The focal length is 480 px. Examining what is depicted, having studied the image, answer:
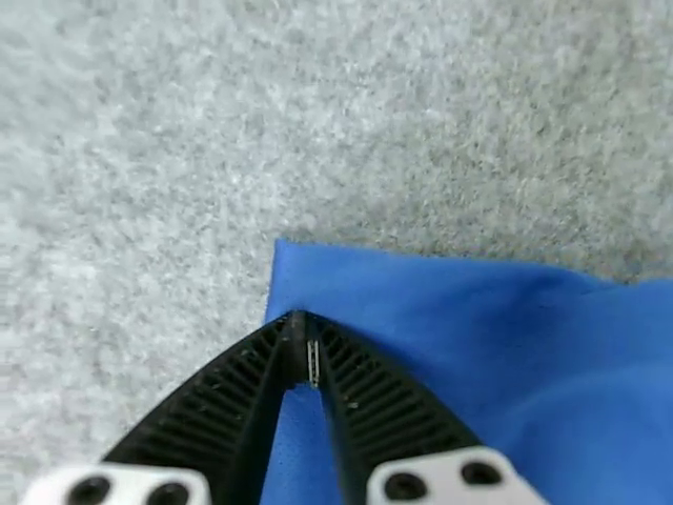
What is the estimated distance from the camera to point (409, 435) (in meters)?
0.09

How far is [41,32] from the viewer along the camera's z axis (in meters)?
0.11

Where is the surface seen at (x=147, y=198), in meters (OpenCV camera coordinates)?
(-0.044, -0.012, 0.119)

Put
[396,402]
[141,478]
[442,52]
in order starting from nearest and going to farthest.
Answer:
[141,478], [396,402], [442,52]

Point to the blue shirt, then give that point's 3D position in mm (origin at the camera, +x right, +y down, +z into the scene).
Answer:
[474,347], at (41, 27, 129)

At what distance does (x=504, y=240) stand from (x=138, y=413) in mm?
111

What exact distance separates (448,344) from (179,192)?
0.08 m

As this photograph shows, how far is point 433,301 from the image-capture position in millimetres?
123

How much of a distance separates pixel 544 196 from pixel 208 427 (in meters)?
0.10

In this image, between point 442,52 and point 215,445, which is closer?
point 215,445

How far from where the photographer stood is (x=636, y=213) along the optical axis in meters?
0.13

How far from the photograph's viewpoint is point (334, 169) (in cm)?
12.0

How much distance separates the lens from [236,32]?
0.363ft

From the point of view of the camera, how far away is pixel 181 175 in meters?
0.12

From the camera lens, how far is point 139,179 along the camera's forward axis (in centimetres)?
11.8

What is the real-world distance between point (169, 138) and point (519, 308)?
0.10 meters

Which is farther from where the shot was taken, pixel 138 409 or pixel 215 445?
pixel 138 409

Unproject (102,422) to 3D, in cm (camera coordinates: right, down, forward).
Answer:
(-6.2, 4.9, 13.5)
